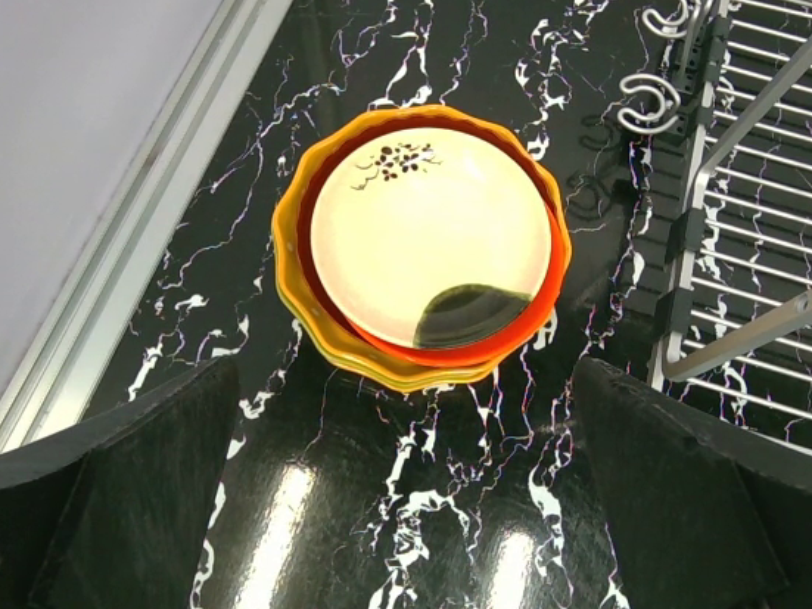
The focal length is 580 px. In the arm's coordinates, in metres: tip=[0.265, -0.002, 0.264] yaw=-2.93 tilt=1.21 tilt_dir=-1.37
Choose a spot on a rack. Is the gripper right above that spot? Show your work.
Rack: at (771, 99)
Spot straight below the gripper: (398, 457)
Error right in the picture ≈ 0.199 m
Error up in the picture ≈ 0.177 m
Picture right, in the arm's axes = (cos(yaw), sin(yaw)) = (cos(-2.93), sin(-2.93)) = (-0.978, -0.210)
Picture up, in the arm's axes = (-sin(yaw), cos(yaw)) = (0.210, -0.978)
Move = error right × picture right + error up × picture up = 0.199 × (-0.978, -0.210) + 0.177 × (0.210, -0.978) = (-0.157, -0.215) m
New position = tip + move = (0.265, -0.002) + (-0.157, -0.215) = (0.108, -0.217) m
Distance to move = √((-0.157)² + (-0.215)²) = 0.266 m
Lined up (within 0.02 m)? 0.266 ≥ 0.02, so no
